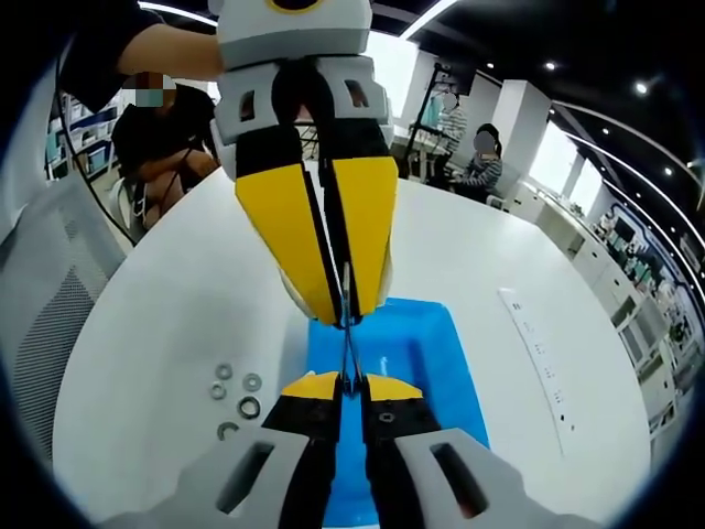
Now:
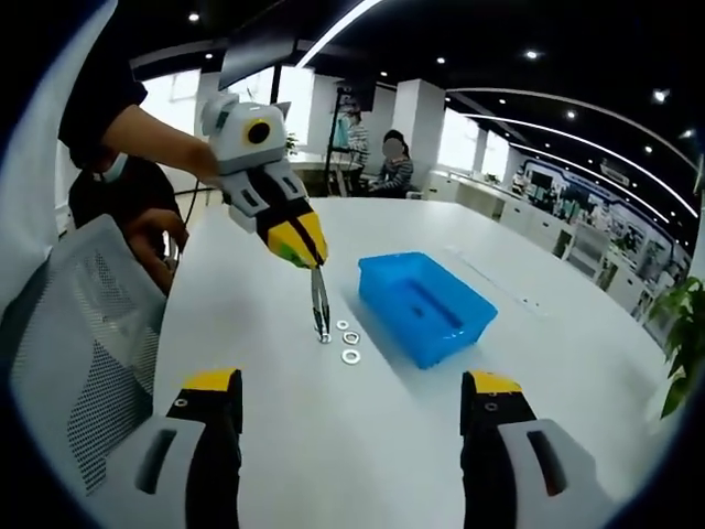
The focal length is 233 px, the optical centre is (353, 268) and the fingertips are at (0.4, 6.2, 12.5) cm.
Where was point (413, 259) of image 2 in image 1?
[431, 311]
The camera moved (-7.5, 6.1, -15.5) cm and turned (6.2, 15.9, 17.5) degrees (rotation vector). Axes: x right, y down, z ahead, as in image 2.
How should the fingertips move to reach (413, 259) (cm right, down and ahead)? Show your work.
In image 1: (431, 311)
Lens distortion: small
Without the rotation = (431, 311) rotated by (-6.2, -15.9, -17.5) degrees = (378, 319)
Shift in y = 319 - 259 = 60 px
Pixels from centre = 319 - 268 = 51 px
Depth = (focal length * move down - pixels from centre * move ahead) / shift = (233 * 6.1 - 51 * (-15.5)) / 60 = (1421.3 - (-790.5)) / 60 = 2211.8 / 60 = 36.9 cm
Right of the camera = (x - centre x) * depth / focal length = (413 - 353) * 36.9 / 233 = 9.5 cm
Down from the camera = (y - centre y) * depth / focal length = (259 - 268) * 36.9 / 233 = -1.4 cm
Offset = (right, down, depth) - fingertips = (9.5, -1.4, 36.9) - (0.4, 6.2, 12.5) = (9.1, -7.6, 24.4) cm
Is that point where the fingertips would close? no
